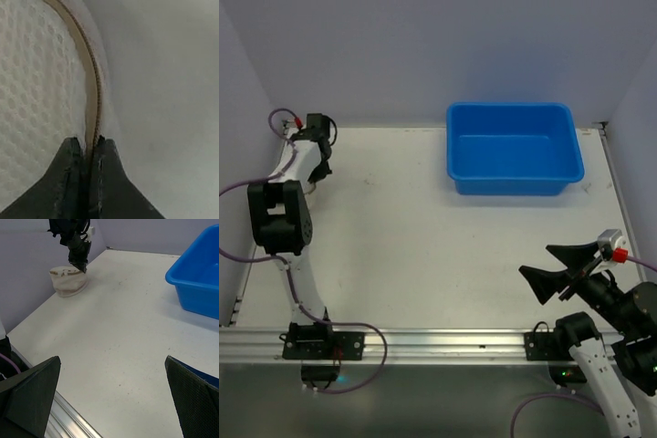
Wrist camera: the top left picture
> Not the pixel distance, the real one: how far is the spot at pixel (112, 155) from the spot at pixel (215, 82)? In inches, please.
3.9 in or so.
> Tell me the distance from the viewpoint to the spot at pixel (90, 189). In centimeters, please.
Roughly 10.2 cm from the viewpoint.
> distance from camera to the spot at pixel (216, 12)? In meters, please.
The depth is 0.195 m.
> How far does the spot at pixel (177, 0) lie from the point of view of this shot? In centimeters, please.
Close to 19.9 cm.
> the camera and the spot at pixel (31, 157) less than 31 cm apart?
yep
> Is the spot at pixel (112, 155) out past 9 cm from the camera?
yep
